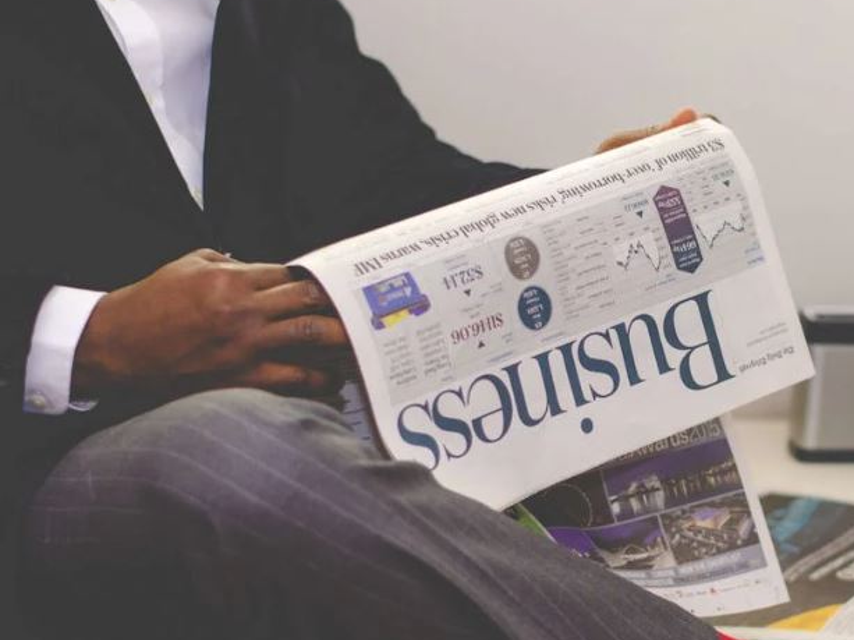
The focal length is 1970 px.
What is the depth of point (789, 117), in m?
1.92
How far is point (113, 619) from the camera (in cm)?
129.7
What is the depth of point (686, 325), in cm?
146.2
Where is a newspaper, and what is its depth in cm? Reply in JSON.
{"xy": [570, 313], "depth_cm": 142.3}
